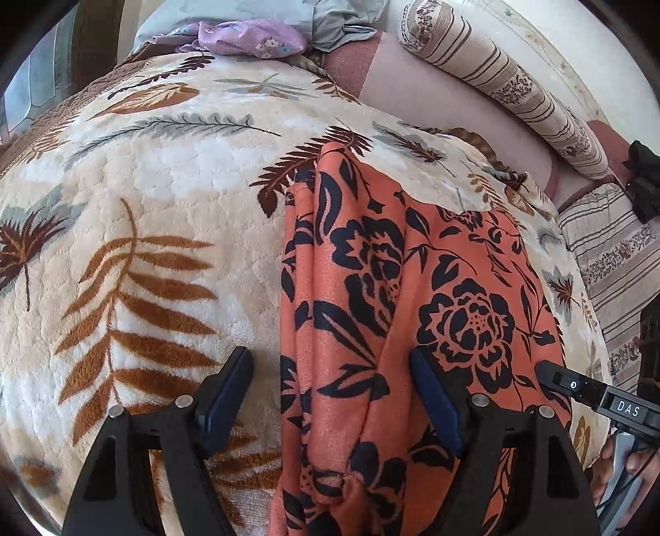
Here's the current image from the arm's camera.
| the leaf-print blanket at pixel (x=144, y=205) distance to camera | 5 inches |
| distance from the orange floral garment at pixel (x=395, y=313) to the leaf-print blanket at pixel (x=144, y=205) | 7 inches |
| shallower of the orange floral garment at pixel (x=395, y=313) and the spot at (x=336, y=443) | The spot at (x=336, y=443) |
| distance to the spot at (x=496, y=180) minus distance to the spot at (x=161, y=147) | 11 inches |
| the spot at (x=320, y=391) distance from lens | 3 inches |
| the spot at (x=378, y=433) z-depth | 3 inches |
